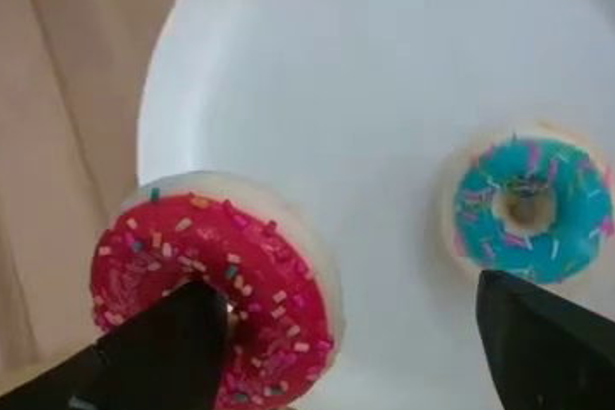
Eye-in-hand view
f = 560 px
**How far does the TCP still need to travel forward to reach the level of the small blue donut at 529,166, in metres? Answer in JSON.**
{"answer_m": 0.058}

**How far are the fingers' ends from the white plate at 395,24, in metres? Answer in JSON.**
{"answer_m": 0.125}

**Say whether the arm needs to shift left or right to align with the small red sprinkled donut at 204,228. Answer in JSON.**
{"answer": "left"}

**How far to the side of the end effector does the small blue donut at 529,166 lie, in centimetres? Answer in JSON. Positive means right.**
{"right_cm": 5.2}

